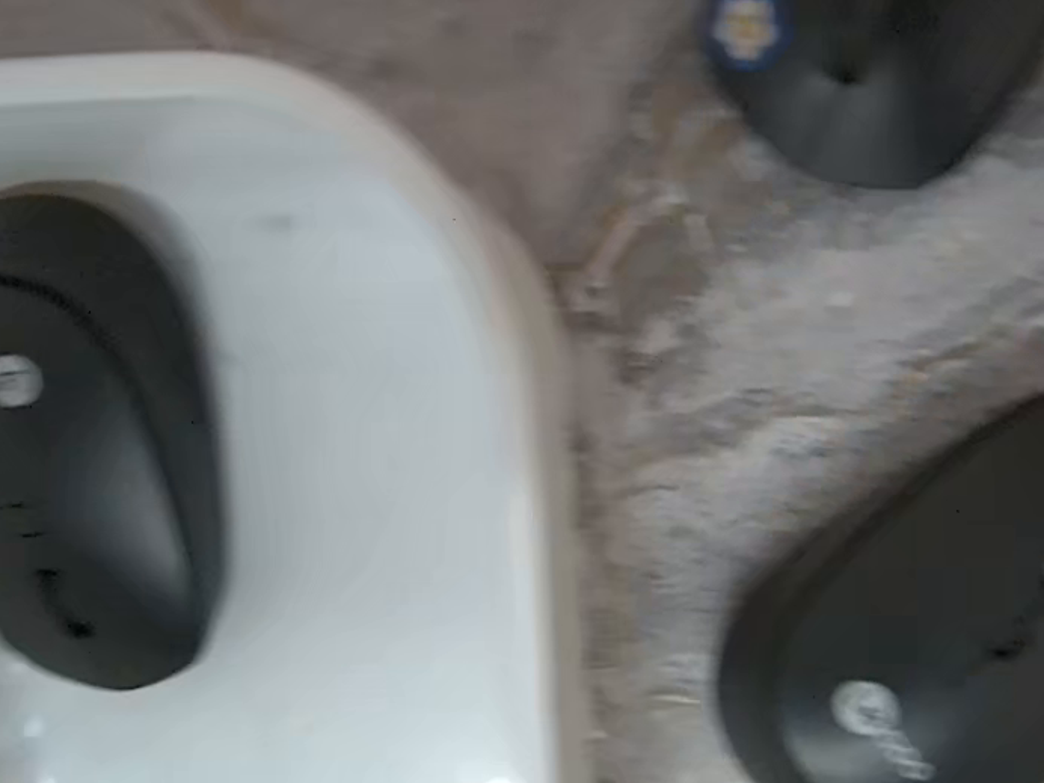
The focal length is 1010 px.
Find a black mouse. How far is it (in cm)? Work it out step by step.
Pixel: (64, 450)
Endpoints: (8, 196), (126, 688)
Span in pixels = sqrt((126 - 8)^2 + (688 - 196)^2) = 506 px
Actual span ≈ 9.6 cm
Depth = focal length * actual span / span in pixels = 1010 * 9.6 / 506 = 19.2 cm
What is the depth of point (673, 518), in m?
0.21
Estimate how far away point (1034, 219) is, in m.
0.19
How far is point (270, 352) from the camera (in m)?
0.21
